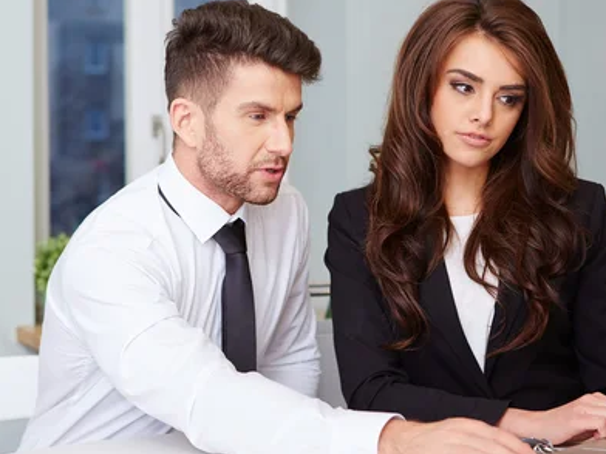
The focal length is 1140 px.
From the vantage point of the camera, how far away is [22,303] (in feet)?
12.1

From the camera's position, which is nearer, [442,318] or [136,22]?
[442,318]

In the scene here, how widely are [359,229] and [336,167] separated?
8.28 ft

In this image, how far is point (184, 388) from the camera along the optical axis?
56.9 inches

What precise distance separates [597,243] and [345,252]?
422 mm

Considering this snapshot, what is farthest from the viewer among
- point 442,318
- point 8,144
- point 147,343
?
point 8,144

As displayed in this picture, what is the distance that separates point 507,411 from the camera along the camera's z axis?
1589 mm

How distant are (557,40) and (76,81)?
198 cm

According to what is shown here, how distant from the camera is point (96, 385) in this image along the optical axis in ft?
6.10

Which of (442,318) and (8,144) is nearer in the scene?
(442,318)

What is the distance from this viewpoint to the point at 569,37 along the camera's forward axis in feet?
15.2

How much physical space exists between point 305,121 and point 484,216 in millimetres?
2774

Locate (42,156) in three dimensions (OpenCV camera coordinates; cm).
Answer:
(-93, -25, 408)

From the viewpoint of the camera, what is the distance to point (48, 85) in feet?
13.6

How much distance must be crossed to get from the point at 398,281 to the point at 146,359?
50 centimetres

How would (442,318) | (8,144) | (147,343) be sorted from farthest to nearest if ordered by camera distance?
(8,144) > (442,318) > (147,343)

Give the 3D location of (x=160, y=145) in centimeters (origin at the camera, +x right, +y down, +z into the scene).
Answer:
(-53, -30, 424)

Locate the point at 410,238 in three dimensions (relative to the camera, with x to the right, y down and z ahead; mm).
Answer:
(178, 19, 1894)

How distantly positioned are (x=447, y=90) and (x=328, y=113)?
103 inches

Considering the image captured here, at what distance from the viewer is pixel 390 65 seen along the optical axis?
448 centimetres

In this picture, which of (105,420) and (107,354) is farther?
(105,420)

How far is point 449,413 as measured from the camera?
163cm

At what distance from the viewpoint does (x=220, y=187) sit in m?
1.87
